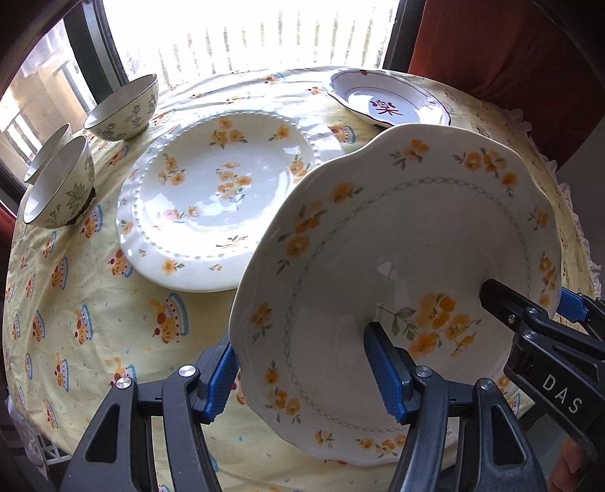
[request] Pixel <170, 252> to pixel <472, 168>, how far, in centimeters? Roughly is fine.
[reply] It's about 18 cm.
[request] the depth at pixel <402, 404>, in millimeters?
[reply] I'd say 64 mm.
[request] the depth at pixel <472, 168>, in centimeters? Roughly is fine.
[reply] The camera is 8 cm from pixel <472, 168>.
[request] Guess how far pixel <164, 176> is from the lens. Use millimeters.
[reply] It's 183 mm away.
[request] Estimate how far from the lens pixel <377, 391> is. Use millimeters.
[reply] Roughly 118 mm from the viewpoint.
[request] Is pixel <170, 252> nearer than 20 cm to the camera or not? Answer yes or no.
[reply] Yes.
